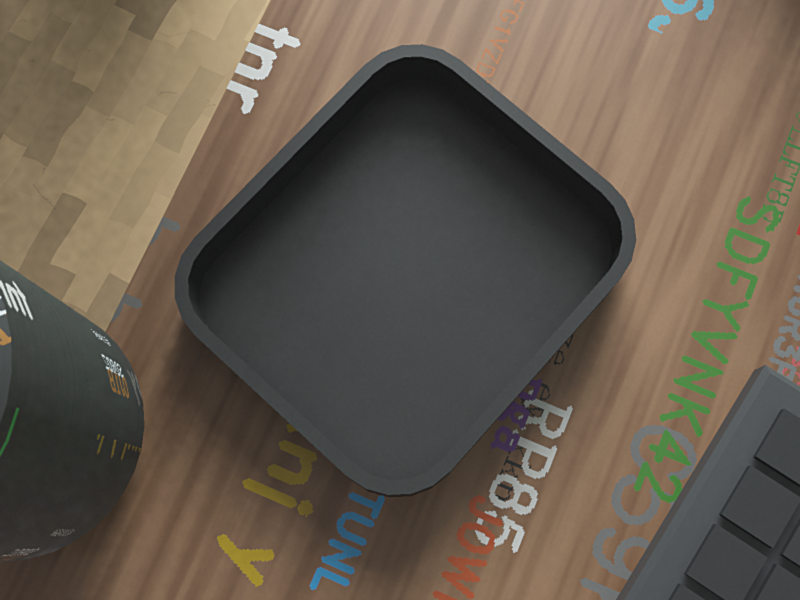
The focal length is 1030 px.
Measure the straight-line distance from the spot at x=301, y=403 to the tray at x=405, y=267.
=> 5.1 cm
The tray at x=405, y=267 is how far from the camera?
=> 31.2 cm
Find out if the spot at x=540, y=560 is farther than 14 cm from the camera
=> yes
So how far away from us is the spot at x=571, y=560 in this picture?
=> 29.5 cm
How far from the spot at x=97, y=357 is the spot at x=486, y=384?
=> 11.1 cm
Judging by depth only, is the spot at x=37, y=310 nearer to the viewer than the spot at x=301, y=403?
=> yes
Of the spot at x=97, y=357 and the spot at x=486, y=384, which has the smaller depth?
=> the spot at x=97, y=357
